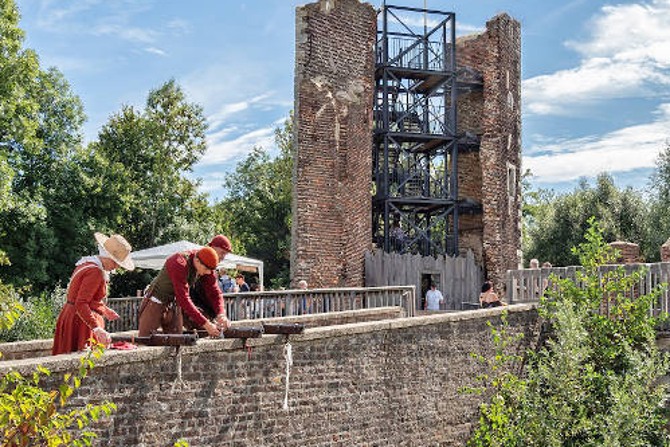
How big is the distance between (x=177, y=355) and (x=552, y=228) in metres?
41.4

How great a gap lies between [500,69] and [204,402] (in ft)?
69.8

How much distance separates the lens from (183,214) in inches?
1557

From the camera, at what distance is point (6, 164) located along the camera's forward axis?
103 feet

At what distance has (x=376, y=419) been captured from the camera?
444 inches

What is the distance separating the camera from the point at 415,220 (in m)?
29.2

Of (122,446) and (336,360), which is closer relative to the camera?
(122,446)

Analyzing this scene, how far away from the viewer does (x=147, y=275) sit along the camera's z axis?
3533 centimetres

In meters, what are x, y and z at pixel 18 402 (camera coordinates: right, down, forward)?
(-2.25, 1.27, 6.34)

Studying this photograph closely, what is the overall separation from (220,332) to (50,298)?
76.4ft

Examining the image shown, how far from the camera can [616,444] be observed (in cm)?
1339

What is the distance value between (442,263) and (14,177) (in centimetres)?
1714

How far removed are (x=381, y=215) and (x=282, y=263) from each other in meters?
20.2

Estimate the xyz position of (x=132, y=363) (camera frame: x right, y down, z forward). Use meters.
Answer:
(-1.77, 1.22, 7.78)

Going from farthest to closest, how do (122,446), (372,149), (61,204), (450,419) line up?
(61,204) > (372,149) > (450,419) > (122,446)

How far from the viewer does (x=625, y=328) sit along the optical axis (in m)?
15.0

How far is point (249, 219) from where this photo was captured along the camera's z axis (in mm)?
48997

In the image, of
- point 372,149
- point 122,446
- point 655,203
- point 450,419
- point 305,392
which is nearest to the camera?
point 122,446

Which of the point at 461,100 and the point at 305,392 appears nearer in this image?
the point at 305,392

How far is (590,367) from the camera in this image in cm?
1426

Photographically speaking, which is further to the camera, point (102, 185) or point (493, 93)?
point (102, 185)

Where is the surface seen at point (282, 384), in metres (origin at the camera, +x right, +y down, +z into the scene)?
(-0.57, 1.75, 9.59)

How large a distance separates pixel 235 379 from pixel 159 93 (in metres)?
32.8
